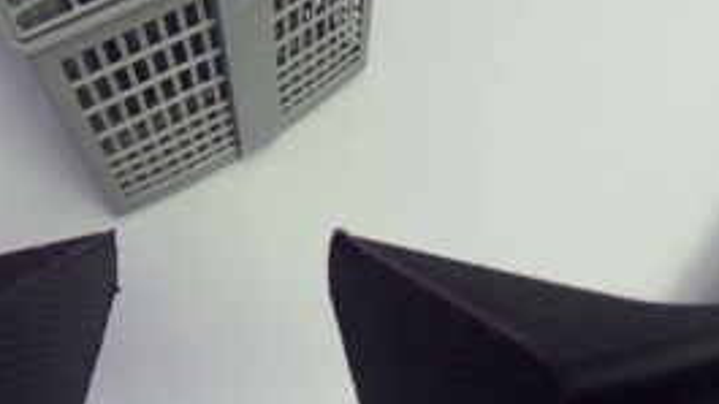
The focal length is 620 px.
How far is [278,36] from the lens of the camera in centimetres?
22.9

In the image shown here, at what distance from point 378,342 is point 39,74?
13.1 cm

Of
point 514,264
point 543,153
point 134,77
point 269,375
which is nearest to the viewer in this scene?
point 134,77

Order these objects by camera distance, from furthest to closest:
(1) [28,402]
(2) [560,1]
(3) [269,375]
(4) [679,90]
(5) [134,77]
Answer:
(2) [560,1]
(4) [679,90]
(3) [269,375]
(5) [134,77]
(1) [28,402]

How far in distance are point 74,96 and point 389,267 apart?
133 mm

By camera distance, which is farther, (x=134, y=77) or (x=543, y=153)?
(x=543, y=153)

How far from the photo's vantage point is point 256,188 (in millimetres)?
273

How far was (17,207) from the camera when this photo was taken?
25.7 cm

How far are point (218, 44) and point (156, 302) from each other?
111 millimetres

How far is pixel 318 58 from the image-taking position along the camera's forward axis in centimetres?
25.8

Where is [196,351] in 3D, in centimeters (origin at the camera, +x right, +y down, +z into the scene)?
(-6.2, 6.1, 23.6)

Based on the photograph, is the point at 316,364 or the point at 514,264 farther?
the point at 514,264

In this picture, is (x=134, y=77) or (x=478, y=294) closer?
(x=478, y=294)

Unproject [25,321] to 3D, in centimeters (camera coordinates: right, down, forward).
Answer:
(-4.6, 1.9, 7.7)

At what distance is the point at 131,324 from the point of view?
238 millimetres

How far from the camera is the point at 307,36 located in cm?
24.5

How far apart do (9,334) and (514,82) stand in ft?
0.924

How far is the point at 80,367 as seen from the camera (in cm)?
10.5

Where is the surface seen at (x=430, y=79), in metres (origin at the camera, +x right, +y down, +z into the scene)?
(0.037, -0.061, 0.308)

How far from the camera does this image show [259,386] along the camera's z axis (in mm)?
231

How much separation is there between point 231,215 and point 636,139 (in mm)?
205

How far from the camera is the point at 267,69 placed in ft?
0.755

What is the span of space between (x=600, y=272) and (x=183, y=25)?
20.3cm
